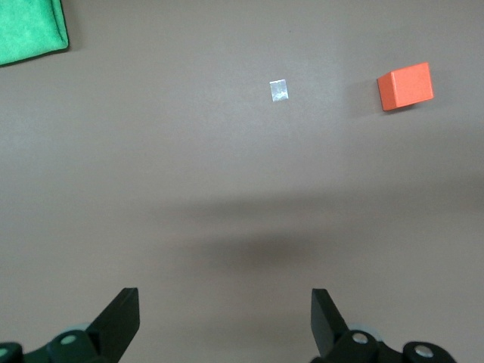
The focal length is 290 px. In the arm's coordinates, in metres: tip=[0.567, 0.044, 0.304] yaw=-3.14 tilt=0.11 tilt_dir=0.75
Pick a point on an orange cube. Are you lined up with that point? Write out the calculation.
Orange cube: at (405, 86)
Where the gripper would land: (253, 192)
Error right in the picture ≈ 0.209 m
Error up in the picture ≈ 0.153 m
Picture right, in the arm's axes = (cos(yaw), sin(yaw)) = (cos(-3.14), sin(-3.14)) = (-1.000, -0.002)
Picture up, in the arm's axes = (-sin(yaw), cos(yaw)) = (0.002, -1.000)
Move = error right × picture right + error up × picture up = 0.209 × (-1.000, -0.002) + 0.153 × (0.002, -1.000) = (-0.209, -0.153) m
New position = tip + move = (0.567, 0.044) + (-0.209, -0.153) = (0.358, -0.109) m
Distance to move = √((-0.209)² + (-0.153)²) = 0.259 m
Lined up (within 0.02 m)? 0.259 ≥ 0.02, so no
